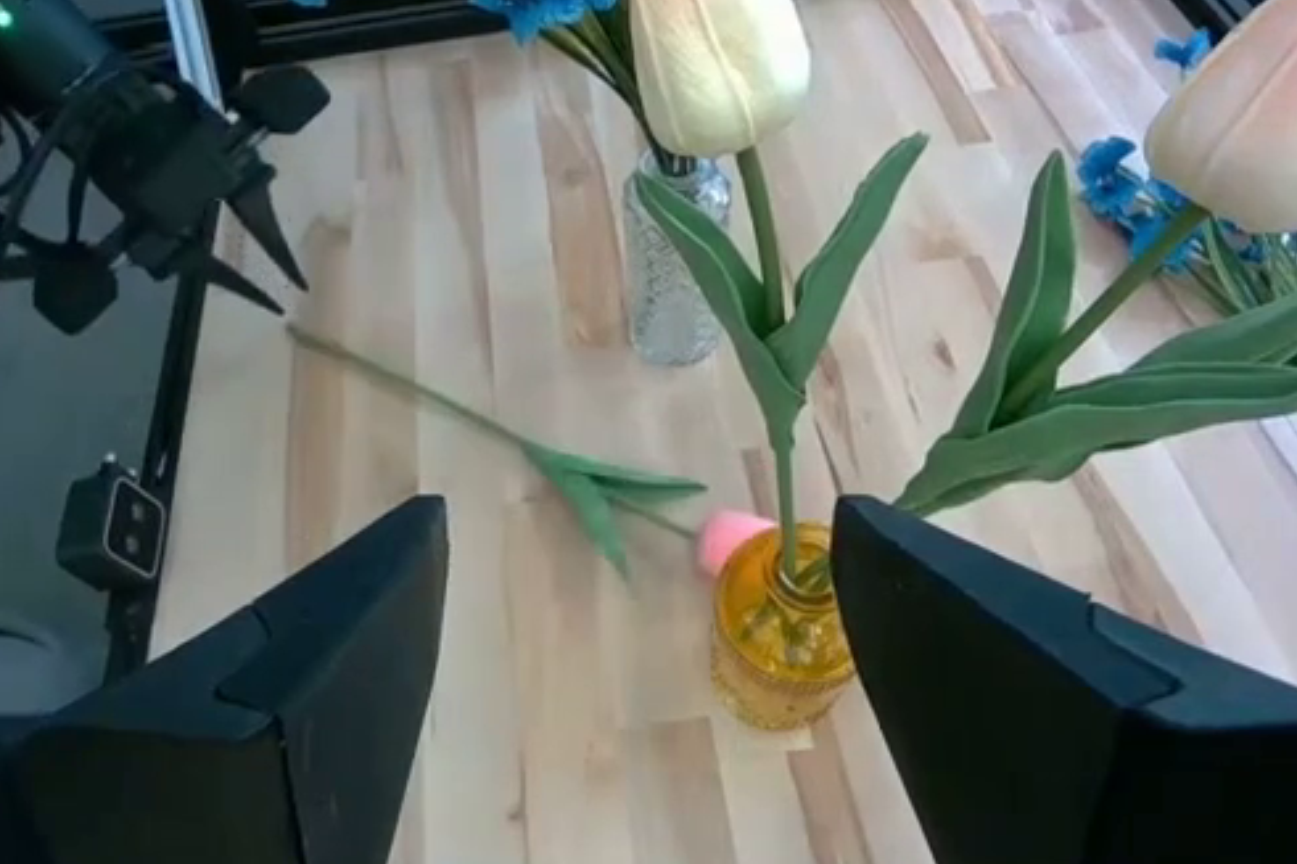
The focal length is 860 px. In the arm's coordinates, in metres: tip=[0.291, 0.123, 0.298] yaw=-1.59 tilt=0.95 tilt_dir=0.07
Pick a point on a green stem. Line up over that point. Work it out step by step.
Green stem: pixel (1184, 220)
Spot straight below the gripper: (689, 832)
Gap right in the image: about 0.100 m
Gap up in the image: about 0.070 m
Image right, in the arm's axes = (cos(yaw), sin(yaw)) = (cos(-1.59), sin(-1.59)) = (-0.019, -1.000)
Image up, in the arm's axes = (-sin(yaw), cos(yaw)) = (1.000, -0.019)
Move = gap right * image right + gap up * image up = 0.100 * (-0.019, -1.000) + 0.070 * (1.000, -0.019) = (0.068, -0.101) m
Goal = tip + move = (0.291, 0.123) + (0.068, -0.101) = (0.359, 0.022) m
Distance to move = sqrt(0.068^2 + (-0.101)^2) = 0.122 m
Lined up before moving (within 0.02 m)? 0.122 >= 0.02, so no
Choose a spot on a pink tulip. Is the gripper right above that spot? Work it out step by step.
Pink tulip: pixel (1290, 120)
Spot straight below the gripper: (689, 832)
Gap right in the image: about 0.099 m
Gap up in the image: about 0.061 m
Image right, in the arm's axes = (cos(yaw), sin(yaw)) = (cos(-1.59), sin(-1.59)) = (-0.019, -1.000)
Image up, in the arm's axes = (-sin(yaw), cos(yaw)) = (1.000, -0.019)
Move = gap right * image right + gap up * image up = 0.099 * (-0.019, -1.000) + 0.061 * (1.000, -0.019) = (0.059, -0.100) m
Goal = tip + move = (0.291, 0.123) + (0.059, -0.100) = (0.350, 0.023) m
Distance to move = sqrt(0.059^2 + (-0.100)^2) = 0.116 m
Lined up (within 0.02 m)? 0.116 >= 0.02, so no
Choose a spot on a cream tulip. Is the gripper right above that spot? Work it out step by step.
Cream tulip: pixel (717, 22)
Spot straight below the gripper: (689, 832)
Gap right in the image: about 0.016 m
Gap up in the image: about 0.098 m
Image right, in the arm's axes = (cos(yaw), sin(yaw)) = (cos(-1.59), sin(-1.59)) = (-0.019, -1.000)
Image up, in the arm's axes = (-sin(yaw), cos(yaw)) = (1.000, -0.019)
Move = gap right * image right + gap up * image up = 0.016 * (-0.019, -1.000) + 0.098 * (1.000, -0.019) = (0.098, -0.018) m
Goal = tip + move = (0.291, 0.123) + (0.098, -0.018) = (0.389, 0.105) m
Distance to move = sqrt(0.098^2 + (-0.018)^2) = 0.100 m
Lined up (within 0.02 m)? 0.100 >= 0.02, so no
